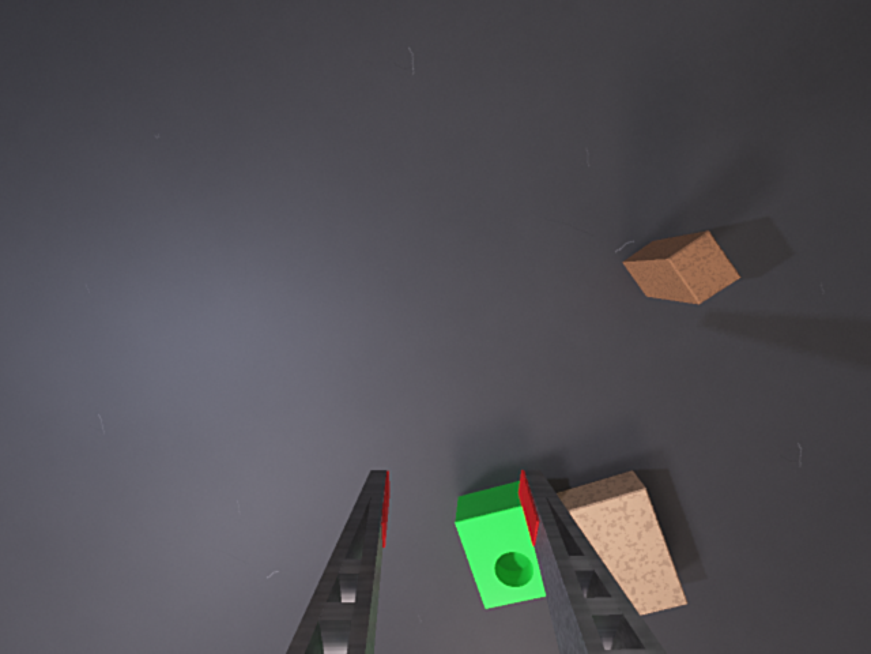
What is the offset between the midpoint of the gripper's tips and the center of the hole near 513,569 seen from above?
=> 13.2 cm.
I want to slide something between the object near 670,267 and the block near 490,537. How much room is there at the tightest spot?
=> 14.4 cm.
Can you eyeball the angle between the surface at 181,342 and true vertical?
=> 90 degrees.
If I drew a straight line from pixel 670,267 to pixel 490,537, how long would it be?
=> 18.8 cm.
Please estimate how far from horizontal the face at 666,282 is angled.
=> 90 degrees.
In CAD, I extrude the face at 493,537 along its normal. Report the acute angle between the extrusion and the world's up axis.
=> 0 degrees.
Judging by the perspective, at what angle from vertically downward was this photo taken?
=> 10 degrees.
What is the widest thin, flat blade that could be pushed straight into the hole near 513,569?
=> 2.5 cm.
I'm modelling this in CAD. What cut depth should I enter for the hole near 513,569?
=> 1.5 cm.
